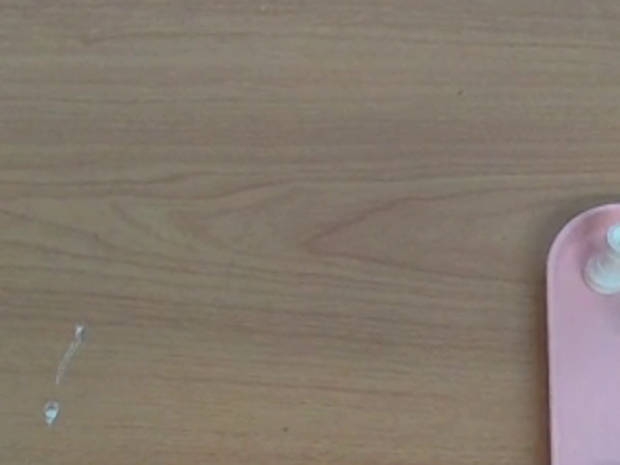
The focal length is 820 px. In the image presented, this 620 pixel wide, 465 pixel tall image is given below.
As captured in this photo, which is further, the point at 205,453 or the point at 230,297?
the point at 230,297

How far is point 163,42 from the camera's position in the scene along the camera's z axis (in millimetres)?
397

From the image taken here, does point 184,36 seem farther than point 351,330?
Yes

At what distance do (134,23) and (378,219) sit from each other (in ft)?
0.522

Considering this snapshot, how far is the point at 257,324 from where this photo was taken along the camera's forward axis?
1.039 feet

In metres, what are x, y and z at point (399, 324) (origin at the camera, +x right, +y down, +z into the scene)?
(0.035, 0.036, 0.313)

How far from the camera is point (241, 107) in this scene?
37.4cm

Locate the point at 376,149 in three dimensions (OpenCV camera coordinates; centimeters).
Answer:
(3.0, -3.6, 35.8)

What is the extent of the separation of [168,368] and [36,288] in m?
0.065

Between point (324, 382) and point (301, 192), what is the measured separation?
0.086 m

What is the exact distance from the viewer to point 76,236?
0.342 metres

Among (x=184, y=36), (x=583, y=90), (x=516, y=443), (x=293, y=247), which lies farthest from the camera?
(x=184, y=36)

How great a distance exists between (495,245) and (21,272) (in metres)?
0.190

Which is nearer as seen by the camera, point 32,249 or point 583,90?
point 32,249

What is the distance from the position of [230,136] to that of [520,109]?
130 mm

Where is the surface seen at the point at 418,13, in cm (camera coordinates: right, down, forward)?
(5.3, -10.5, 40.0)

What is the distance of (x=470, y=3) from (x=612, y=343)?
0.615 feet

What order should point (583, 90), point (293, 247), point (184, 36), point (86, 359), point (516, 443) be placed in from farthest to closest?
point (184, 36)
point (583, 90)
point (293, 247)
point (86, 359)
point (516, 443)

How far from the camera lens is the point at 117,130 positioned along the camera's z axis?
371 millimetres

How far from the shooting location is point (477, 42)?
15.28 inches

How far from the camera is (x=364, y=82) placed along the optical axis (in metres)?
0.378

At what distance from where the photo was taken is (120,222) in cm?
34.5

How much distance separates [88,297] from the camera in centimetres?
32.7
